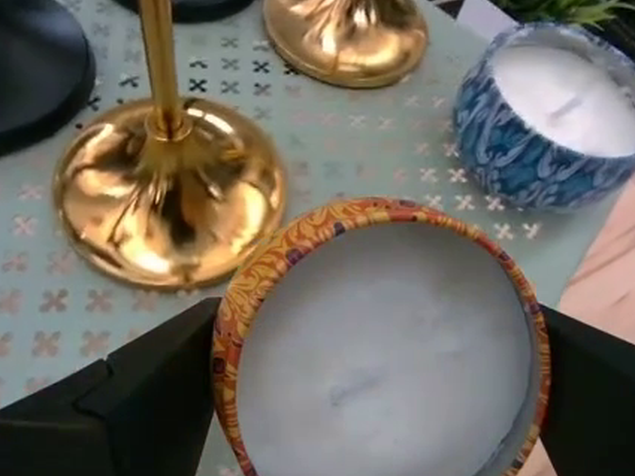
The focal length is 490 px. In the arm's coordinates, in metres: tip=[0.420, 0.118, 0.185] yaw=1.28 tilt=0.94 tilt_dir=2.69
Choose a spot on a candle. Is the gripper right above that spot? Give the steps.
Candle: at (377, 346)
Spot straight below the gripper: (368, 324)
Gap right in the picture ≈ -0.004 m
Gap up in the picture ≈ -0.012 m
Picture right, in the arm's axes = (cos(yaw), sin(yaw)) = (cos(1.28), sin(1.28)) = (0.287, 0.958)
Picture up, in the arm's axes = (-sin(yaw), cos(yaw)) = (-0.958, 0.287)
Move = gap right · picture right + gap up · picture up = -0.004 · (0.287, 0.958) + (-0.012) · (-0.958, 0.287) = (0.010, -0.007) m
New position = tip + move = (0.420, 0.118) + (0.010, -0.007) = (0.430, 0.111) m
Length of the move = √(0.010² + (-0.007)²) = 0.012 m
Lined up (within 0.02 m)? 0.012 < 0.02, so yes
